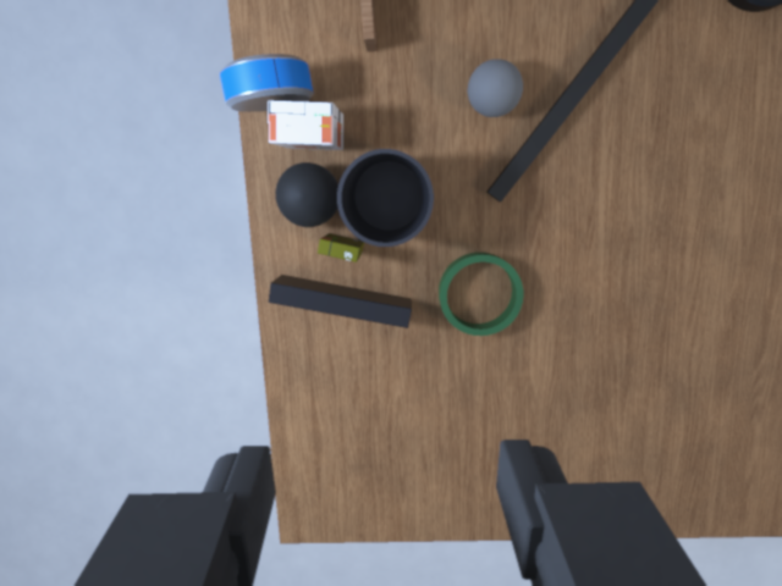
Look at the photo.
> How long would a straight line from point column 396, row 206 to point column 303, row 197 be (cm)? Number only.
10.9
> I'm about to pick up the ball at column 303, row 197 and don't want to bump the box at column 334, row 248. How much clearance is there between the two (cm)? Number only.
1.2
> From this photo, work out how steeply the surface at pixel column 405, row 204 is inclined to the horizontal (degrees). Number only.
0
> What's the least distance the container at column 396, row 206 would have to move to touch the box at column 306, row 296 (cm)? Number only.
6.6
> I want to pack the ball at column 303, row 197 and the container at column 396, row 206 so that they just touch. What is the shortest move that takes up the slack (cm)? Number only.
0.8
